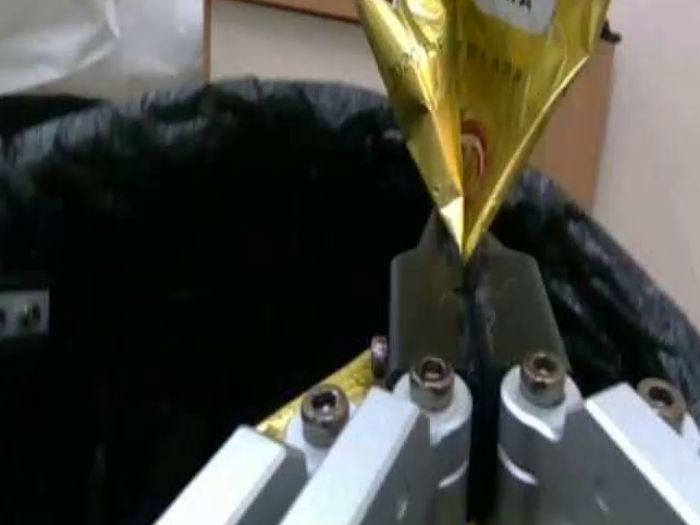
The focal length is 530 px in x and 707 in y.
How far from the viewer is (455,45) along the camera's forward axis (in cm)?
12.2

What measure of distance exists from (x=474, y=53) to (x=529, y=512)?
75mm

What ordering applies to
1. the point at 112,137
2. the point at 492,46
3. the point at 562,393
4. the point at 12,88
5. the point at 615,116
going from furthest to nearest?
1. the point at 615,116
2. the point at 12,88
3. the point at 112,137
4. the point at 492,46
5. the point at 562,393

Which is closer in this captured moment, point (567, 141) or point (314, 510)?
point (314, 510)

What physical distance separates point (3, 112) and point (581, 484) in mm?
634

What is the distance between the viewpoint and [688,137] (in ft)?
1.960

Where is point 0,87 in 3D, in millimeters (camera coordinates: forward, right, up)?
(524, -323, 123)

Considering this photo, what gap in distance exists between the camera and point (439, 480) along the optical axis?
90 millimetres

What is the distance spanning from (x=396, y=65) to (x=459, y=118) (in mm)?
18

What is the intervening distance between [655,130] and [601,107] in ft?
0.243

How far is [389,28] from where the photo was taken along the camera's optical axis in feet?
0.405

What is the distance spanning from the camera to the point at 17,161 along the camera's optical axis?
192 mm

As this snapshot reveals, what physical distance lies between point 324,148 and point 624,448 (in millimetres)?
155

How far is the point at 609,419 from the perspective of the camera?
7.4 centimetres

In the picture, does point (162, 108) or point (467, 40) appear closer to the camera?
point (467, 40)

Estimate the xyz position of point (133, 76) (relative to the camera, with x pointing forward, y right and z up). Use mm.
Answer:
(664, -259, 169)

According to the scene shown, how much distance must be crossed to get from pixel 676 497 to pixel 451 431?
0.034m

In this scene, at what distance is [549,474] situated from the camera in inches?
3.43

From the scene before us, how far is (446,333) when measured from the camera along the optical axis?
104mm

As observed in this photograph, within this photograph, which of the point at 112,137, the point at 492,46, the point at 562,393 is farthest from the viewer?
the point at 112,137

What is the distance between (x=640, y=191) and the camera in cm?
64.4

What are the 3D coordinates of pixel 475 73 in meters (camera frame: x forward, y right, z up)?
(0.121, 0.029, 0.033)

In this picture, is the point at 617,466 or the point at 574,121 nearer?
the point at 617,466
